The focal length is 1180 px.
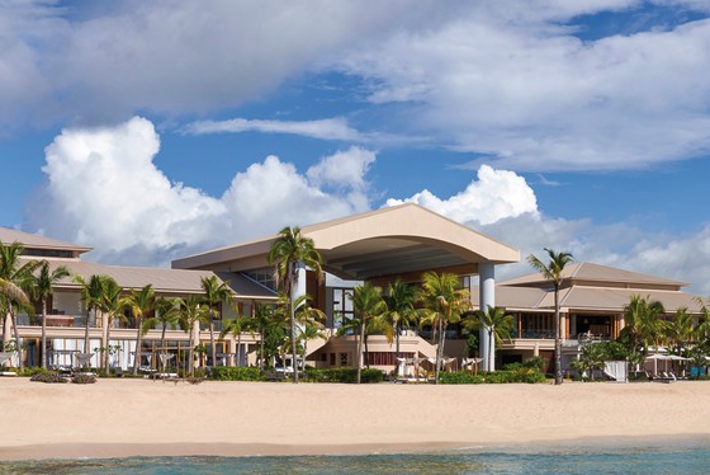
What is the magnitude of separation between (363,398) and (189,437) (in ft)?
47.5

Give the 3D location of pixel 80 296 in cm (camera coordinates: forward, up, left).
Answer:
(7999, -396, 1831)

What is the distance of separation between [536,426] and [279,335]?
858 inches

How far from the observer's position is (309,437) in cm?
4763

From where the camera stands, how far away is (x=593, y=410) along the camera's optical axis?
59.9 meters

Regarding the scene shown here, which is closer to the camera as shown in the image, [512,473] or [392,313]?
[512,473]

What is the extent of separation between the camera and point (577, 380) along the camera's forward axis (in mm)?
77575

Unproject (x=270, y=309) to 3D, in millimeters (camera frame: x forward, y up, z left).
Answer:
(75407, -4577, 5322)

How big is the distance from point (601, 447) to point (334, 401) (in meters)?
15.9

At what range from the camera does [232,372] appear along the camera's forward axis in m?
69.1

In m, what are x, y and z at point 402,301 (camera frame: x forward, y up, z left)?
(72.13, -3.94, -2.94)

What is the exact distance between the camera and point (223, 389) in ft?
198

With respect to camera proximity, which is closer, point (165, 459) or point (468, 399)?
point (165, 459)

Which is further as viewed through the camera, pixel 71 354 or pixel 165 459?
pixel 71 354

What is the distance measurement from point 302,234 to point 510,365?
54.0 ft

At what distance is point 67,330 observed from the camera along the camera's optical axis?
256ft

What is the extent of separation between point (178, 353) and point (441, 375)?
18.2 metres

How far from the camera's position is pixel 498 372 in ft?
246

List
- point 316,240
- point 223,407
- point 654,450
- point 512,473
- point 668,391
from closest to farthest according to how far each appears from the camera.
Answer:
point 512,473
point 654,450
point 223,407
point 668,391
point 316,240

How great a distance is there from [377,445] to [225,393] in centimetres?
1471

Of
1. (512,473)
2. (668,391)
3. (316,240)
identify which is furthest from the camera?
(316,240)

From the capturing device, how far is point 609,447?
46358mm

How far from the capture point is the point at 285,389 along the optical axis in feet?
202
